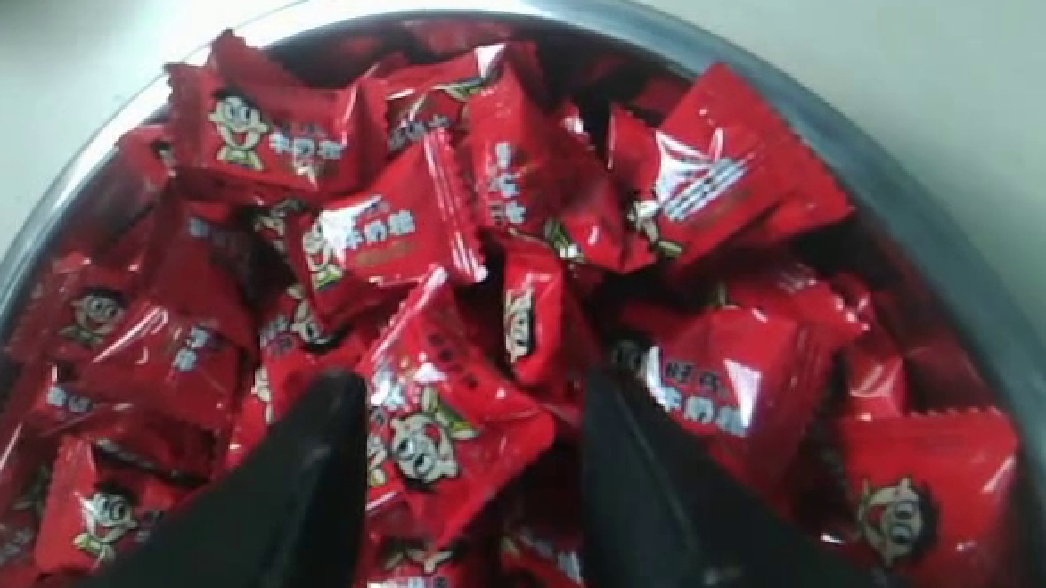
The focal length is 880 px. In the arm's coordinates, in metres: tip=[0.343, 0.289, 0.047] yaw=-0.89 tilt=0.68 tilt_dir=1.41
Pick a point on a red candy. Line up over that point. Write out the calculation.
Red candy: pixel (378, 239)
Spot straight below the gripper: (516, 420)
Error right in the picture ~ -0.034 m
Error up in the picture ~ 0.029 m
Picture right, in the arm's axes = (cos(yaw), sin(yaw)) = (cos(-0.89), sin(-0.89)) = (0.629, -0.777)
Picture up, in the arm's axes = (-sin(yaw), cos(yaw)) = (0.777, 0.629)
Move = error right * picture right + error up * picture up = -0.034 * (0.629, -0.777) + 0.029 * (0.777, 0.629) = (0.001, 0.045) m
Target = tip + move = (0.343, 0.289) + (0.001, 0.045) = (0.344, 0.334) m
Distance to move = sqrt(0.001**2 + 0.045**2) = 0.045 m
Already lined up (within 0.02 m)? 0.045 >= 0.02, so no
